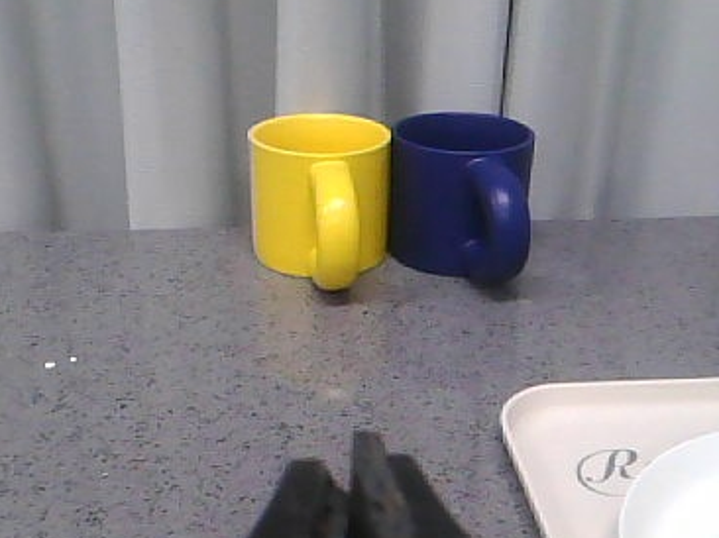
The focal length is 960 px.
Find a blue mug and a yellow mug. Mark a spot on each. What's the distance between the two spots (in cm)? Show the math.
Blue mug: at (458, 218), depth ≈ 58.4 cm
Yellow mug: at (319, 163), depth ≈ 56.4 cm
Gap across the image ≈ 8.9 cm
Depth gap = 58.4 - 56.4 = 2.0 cm
Straight-line distance = sqrt(gap across the image^2 + depth gap^2) = sqrt(8.9^2 + 2.0^2) = 9.1 cm
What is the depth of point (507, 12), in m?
0.623
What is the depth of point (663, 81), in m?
0.655
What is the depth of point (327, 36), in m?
0.623
